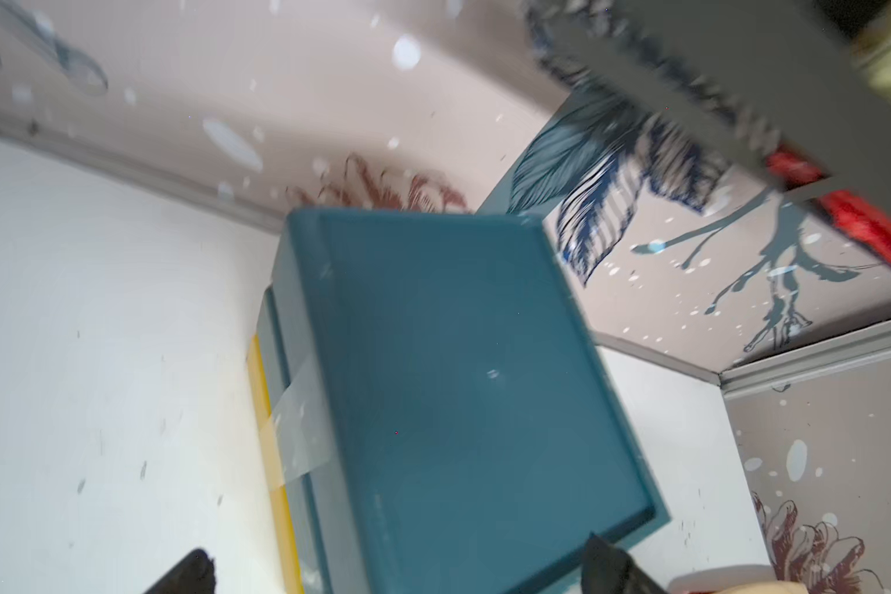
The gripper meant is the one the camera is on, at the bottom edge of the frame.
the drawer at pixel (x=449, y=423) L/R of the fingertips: right
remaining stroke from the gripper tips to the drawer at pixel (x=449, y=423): 9.2 centimetres
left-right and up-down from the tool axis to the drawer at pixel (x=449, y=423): right 2.4 centimetres, down 3.3 centimetres
